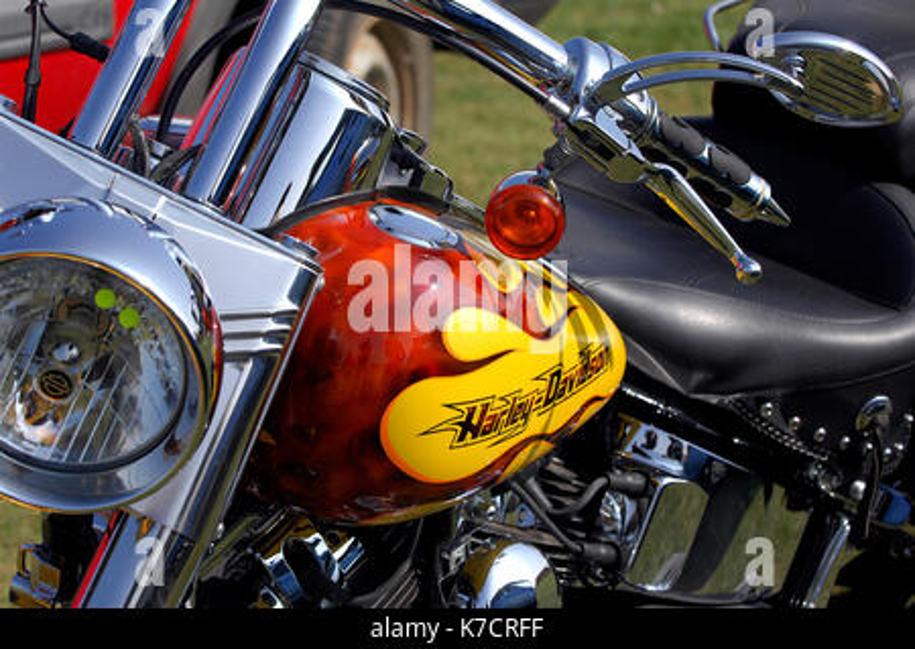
How broad is the handlebar grip in meters? Leave out the unit.
0.04
How broad is the chrome mirror stem at (688, 57) in meters? Leave out the unit.
0.02
Give me the range from the camera to the handlebar grip. Measure in meters. Leave out the unit.
1.42
Is the chrome mirror stem at (688, 57) or is the harley-davidson logo text the farther one from the camera?
harley-davidson logo text
